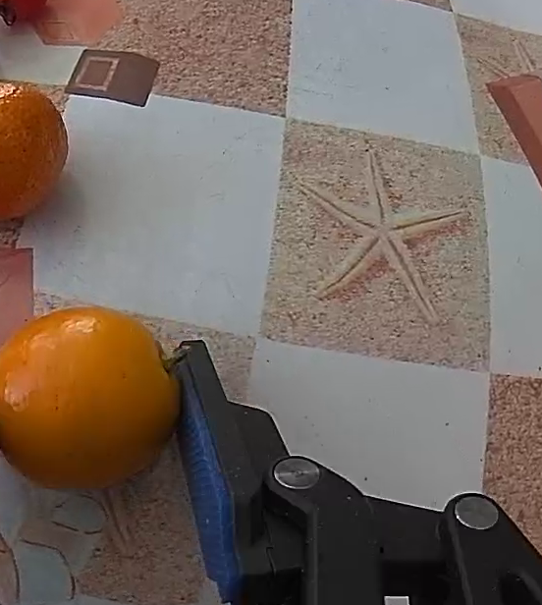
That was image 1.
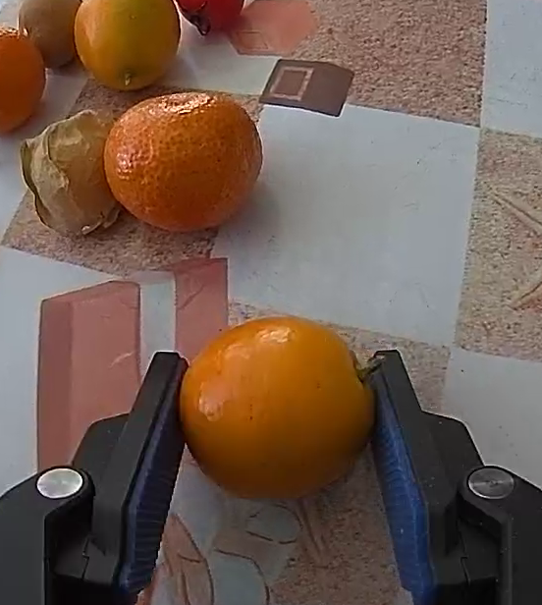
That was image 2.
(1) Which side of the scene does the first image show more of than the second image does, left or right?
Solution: right
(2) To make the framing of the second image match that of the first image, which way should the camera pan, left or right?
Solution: right
